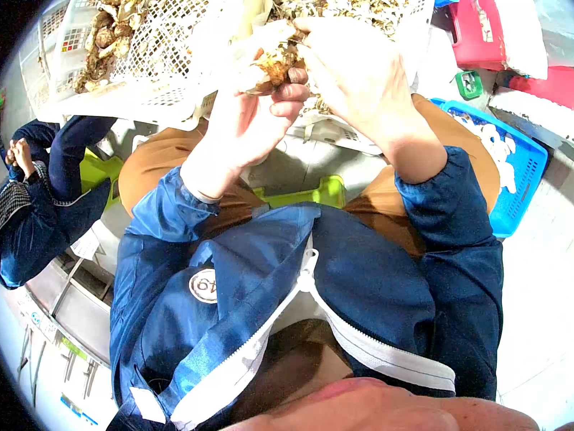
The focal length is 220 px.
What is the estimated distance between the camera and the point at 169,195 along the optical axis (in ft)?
0.781

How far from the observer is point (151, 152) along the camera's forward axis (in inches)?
12.80

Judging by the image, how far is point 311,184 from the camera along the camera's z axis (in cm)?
83.4

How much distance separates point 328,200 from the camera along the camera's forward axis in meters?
0.709

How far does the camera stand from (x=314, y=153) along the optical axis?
30.00 inches

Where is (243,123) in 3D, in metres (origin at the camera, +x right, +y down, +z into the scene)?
(-0.048, -0.096, 0.217)

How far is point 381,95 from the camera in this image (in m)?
0.136

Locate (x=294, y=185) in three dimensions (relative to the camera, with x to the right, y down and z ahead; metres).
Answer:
(0.027, -0.115, 0.848)

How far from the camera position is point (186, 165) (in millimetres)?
244

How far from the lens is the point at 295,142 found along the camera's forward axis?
2.469 feet

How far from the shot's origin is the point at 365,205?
0.404 m
